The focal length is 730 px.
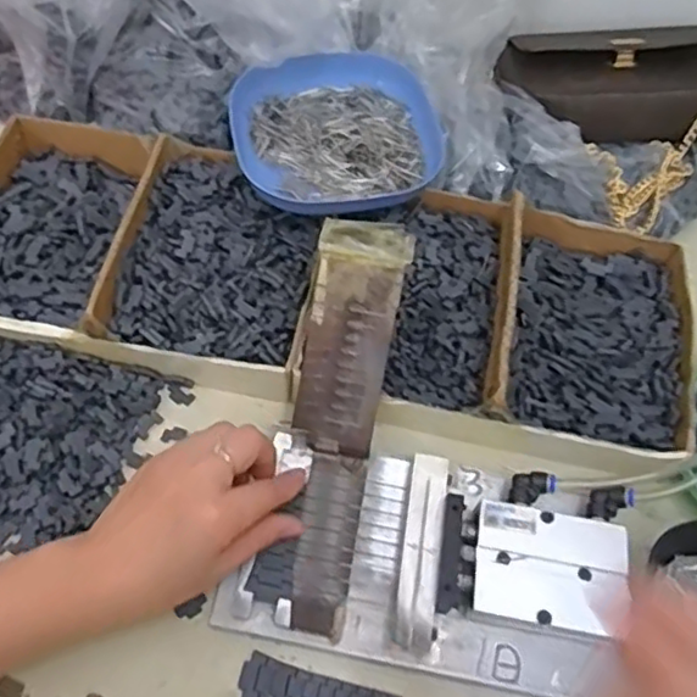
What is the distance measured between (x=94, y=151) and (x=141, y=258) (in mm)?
132

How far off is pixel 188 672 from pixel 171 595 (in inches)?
2.19

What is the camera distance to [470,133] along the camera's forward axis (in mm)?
539

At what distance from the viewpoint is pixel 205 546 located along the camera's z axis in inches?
14.38

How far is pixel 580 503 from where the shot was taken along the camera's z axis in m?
0.436

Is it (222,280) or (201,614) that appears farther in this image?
(222,280)

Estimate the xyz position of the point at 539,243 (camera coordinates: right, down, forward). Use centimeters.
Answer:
(13.5, -7.5, 52.1)

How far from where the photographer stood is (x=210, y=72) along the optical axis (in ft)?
1.774

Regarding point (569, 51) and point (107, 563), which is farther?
point (569, 51)

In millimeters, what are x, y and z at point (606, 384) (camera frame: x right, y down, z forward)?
(164, 23, 471)

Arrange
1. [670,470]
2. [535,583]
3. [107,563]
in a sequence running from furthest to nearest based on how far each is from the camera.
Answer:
[670,470]
[535,583]
[107,563]

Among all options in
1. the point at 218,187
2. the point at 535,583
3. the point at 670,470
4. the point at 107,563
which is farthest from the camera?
the point at 218,187

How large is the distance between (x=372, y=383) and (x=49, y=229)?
25.2 cm

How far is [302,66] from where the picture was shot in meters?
0.540

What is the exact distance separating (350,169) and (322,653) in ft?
1.020

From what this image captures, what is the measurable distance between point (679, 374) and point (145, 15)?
1.507ft

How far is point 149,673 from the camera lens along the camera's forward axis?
1.295 ft

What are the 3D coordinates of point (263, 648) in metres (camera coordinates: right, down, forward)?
(-0.046, 0.163, 0.403)

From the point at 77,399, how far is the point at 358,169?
24.1cm

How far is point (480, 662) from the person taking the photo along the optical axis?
0.396 m

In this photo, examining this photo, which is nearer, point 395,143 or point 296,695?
point 296,695

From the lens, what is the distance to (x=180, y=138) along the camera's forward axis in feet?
1.720

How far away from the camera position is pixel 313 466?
437 mm
